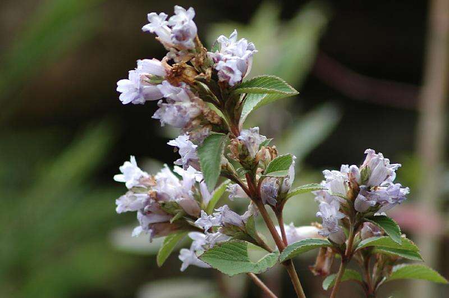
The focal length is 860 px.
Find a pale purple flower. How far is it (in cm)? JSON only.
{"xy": [233, 58], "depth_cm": 46.5}
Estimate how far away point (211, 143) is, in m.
0.462
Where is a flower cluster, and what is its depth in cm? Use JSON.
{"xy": [358, 192], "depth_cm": 49.0}
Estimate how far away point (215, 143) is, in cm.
46.2
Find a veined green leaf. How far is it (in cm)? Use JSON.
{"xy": [237, 258], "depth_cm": 48.5}
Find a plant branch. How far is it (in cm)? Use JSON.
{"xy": [282, 226], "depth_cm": 50.4}
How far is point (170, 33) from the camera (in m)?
0.474
